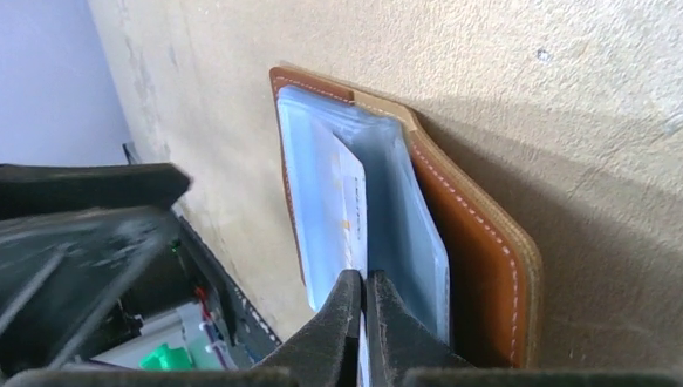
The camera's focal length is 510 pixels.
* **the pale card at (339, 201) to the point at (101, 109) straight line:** 62.9 cm
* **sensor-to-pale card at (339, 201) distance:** 16.2 cm
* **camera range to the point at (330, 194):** 16.9 cm
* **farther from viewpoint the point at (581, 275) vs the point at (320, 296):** the point at (320, 296)
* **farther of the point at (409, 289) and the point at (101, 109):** the point at (101, 109)
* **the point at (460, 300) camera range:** 12.8 cm
